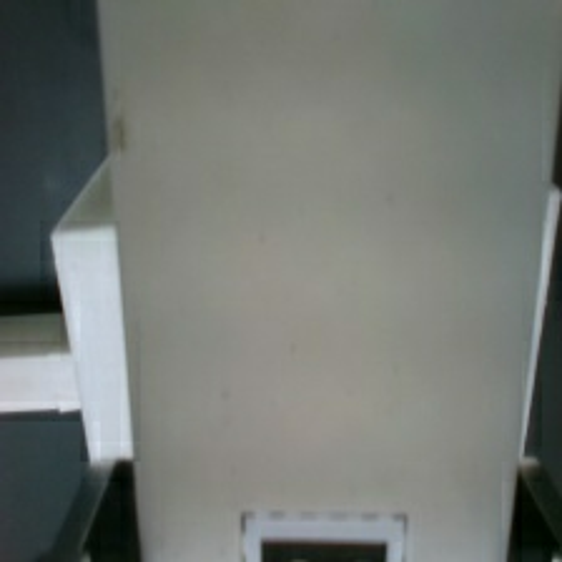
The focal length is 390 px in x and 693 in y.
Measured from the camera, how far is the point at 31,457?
0.888ft

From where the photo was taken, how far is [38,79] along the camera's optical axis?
216 mm

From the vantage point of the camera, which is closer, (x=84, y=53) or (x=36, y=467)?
(x=84, y=53)

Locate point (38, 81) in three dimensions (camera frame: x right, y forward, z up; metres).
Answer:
(-0.134, 0.216, 0.060)

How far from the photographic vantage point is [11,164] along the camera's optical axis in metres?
0.225

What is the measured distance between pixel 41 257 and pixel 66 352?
0.039m

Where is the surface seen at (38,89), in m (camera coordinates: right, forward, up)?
(-0.135, 0.217, 0.058)

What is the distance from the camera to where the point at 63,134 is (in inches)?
8.81

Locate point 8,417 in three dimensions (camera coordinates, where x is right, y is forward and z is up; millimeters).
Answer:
(-183, 262, -53)

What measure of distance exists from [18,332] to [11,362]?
1.2cm

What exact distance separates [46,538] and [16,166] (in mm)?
156

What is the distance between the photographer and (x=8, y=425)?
26.4cm

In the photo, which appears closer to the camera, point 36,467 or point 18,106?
point 18,106

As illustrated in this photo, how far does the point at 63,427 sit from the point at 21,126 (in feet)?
0.371

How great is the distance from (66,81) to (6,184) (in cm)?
5.2

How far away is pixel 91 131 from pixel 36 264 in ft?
0.198

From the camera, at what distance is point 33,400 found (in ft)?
0.769

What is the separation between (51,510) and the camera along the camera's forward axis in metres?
0.282

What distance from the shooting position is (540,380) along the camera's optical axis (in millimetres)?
268

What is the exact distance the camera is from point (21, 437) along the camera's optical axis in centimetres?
26.7
